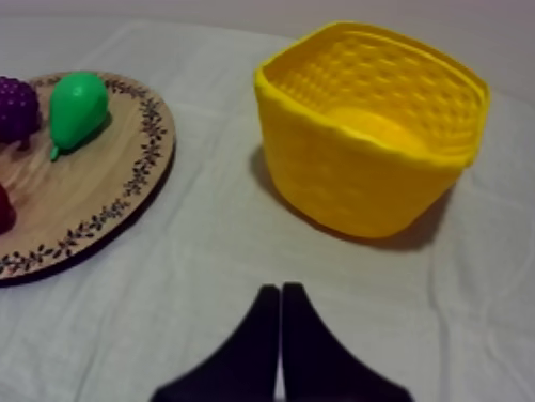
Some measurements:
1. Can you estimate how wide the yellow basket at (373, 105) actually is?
Just about 160 mm.
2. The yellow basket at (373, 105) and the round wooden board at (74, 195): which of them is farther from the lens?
The yellow basket is more distant.
